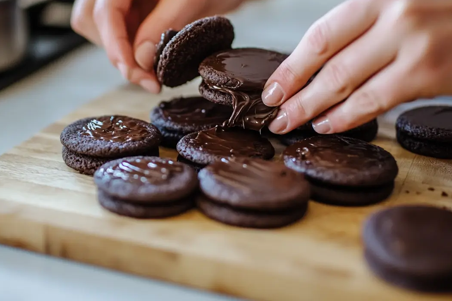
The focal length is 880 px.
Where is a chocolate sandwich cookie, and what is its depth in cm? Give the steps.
Location: (343, 169)
Endpoints: (283, 153), (393, 183)
Apparent span = √((393 − 283)² + (183 − 153)²) = 114 px
Real span ≈ 6.0 cm
Distance = focal length × real span / apparent span = 880 × 6.0 / 114 = 46.3 cm
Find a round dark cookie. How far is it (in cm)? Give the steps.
Location: (249, 215)
Endpoints: (199, 209), (301, 218)
Apparent span = √((301 − 199)² + (218 − 209)²) = 102 px
Real span ≈ 5.1 cm
Distance = focal length × real span / apparent span = 880 × 5.1 / 102 = 44.0 cm
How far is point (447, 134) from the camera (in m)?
0.51
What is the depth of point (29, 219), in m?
0.44
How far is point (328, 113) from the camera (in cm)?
48.8
